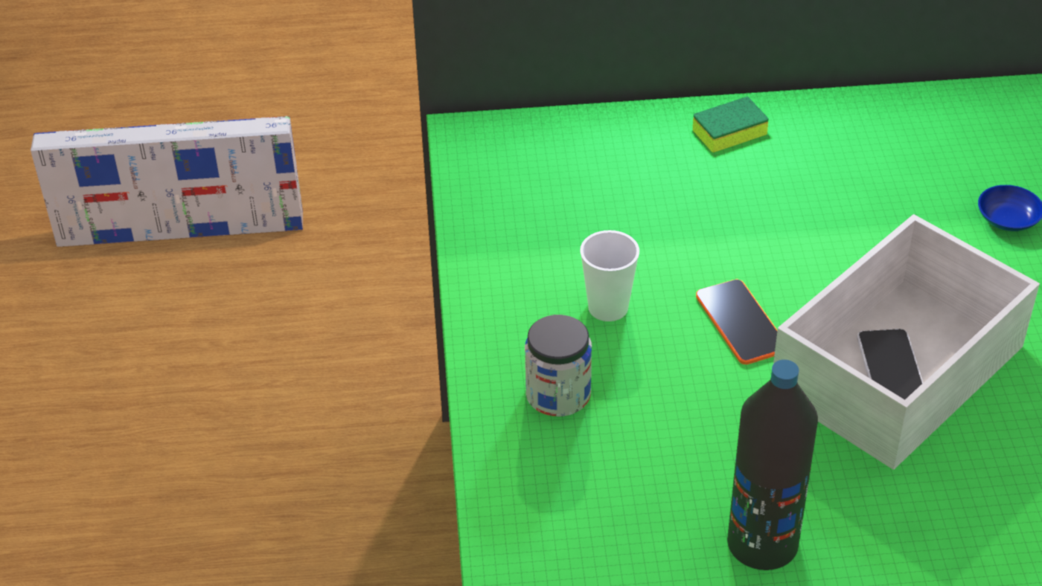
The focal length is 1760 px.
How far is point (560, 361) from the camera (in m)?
2.24
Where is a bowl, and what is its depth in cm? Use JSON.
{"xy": [1010, 207], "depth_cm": 259.3}
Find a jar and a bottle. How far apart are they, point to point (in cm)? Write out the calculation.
Jar: pixel (558, 365), depth ~ 224.9 cm
Bottle: pixel (772, 471), depth ~ 200.5 cm
Gap in the image plane ~ 26.3 cm
Depth gap = 224.9 - 200.5 = 24.4 cm
Straight-line distance = sqrt(gap in the image plane**2 + depth gap**2) = sqrt(26.3**2 + 24.4**2) = 35.9 cm
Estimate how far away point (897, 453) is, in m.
2.22
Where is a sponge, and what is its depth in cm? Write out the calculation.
Position in the image: (730, 124)
Edge pixels: (696, 135), (763, 113)
Span in the image = sqrt((763 - 696)**2 + (135 - 113)**2) = 71 px
Real span ~ 10.9 cm
Distance = focal length * real span / span in the image = 1760 * 10.9 / 71 = 270.2 cm
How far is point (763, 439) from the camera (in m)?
1.98
